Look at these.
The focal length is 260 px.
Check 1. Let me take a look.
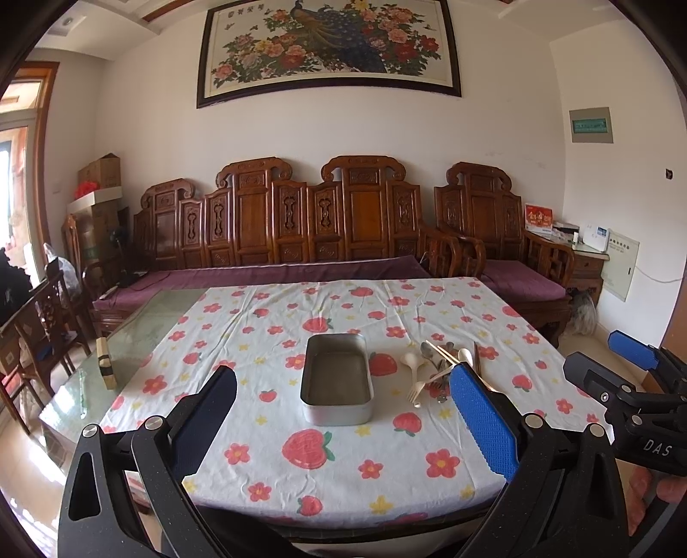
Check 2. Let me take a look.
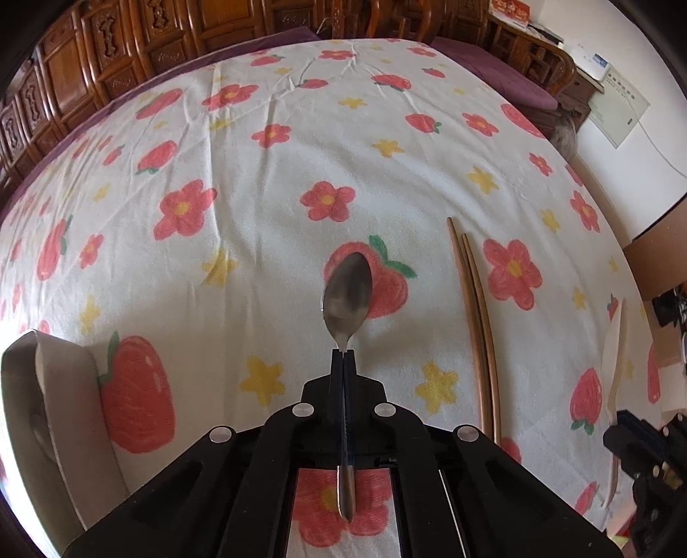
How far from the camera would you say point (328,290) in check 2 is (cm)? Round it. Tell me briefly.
14 cm from the camera.
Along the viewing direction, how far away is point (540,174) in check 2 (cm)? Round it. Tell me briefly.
The camera is 20 cm from point (540,174) in check 2.
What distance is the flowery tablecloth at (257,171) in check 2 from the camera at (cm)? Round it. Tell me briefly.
Depth: 18 cm.
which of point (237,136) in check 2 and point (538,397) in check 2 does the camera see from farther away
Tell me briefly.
The farther one is point (237,136) in check 2.
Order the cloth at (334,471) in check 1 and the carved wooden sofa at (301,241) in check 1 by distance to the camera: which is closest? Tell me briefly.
The cloth is the nearer one.
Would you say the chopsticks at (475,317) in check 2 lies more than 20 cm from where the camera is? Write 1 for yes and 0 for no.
0
